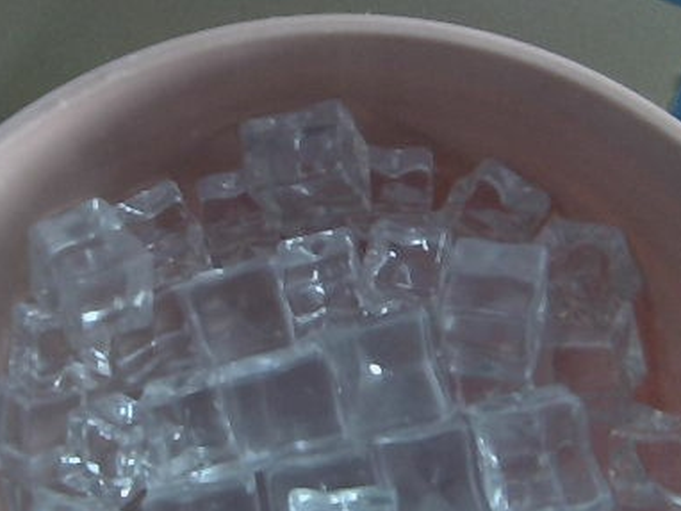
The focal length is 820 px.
Query: What's the z-distance of pixel [59, 150] from the camera, in inches? Spell it out.
Result: Six inches
Query: Tell me the distance between the camera and pixel [500, 392]. [inches] Spell it out.
Result: Seven inches
Query: please estimate depth for pixel [202, 353]
[inches] Spell it out.
Result: Seven inches
